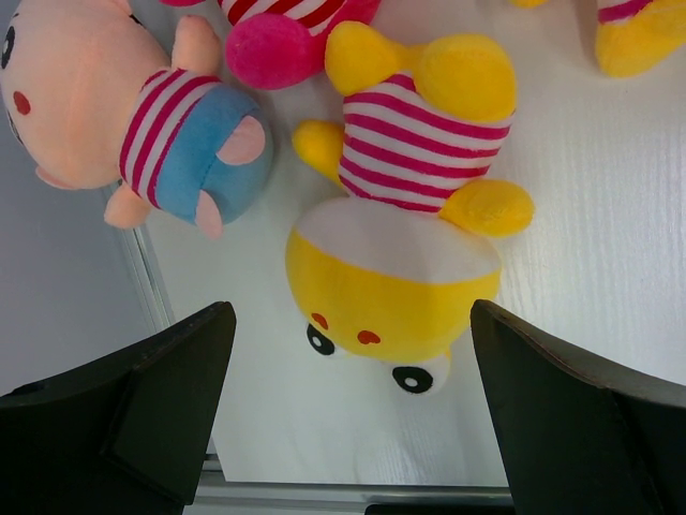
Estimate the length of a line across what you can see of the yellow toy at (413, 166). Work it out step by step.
Physical size ≈ 17.6 cm
Endpoints: (393, 377), (426, 45)
Apparent size = √((426 − 393)² + (377 − 45)²) = 334 px
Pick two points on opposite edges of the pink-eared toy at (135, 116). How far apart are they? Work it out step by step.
Physical size ≈ 12.0 cm
Endpoints: (123, 228), (145, 29)
Apparent size = √((145 − 123)² + (228 − 29)²) = 200 px
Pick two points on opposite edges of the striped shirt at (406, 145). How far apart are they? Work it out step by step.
Physical size ≈ 7.6 cm
Endpoints: (345, 119), (480, 176)
Apparent size = √((480 − 345)² + (176 − 119)²) = 147 px
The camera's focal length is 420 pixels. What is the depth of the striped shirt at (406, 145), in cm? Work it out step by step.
Depth = focal length × physical size / apparent size = 420 × 7.6 / 147 = 21.7 cm
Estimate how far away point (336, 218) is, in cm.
22.0
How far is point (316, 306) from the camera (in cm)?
21.8
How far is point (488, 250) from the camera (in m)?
0.217
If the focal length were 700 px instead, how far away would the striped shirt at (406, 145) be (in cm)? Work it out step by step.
Depth = focal length × physical size / apparent size = 700 × 7.6 / 147 = 36.2 cm
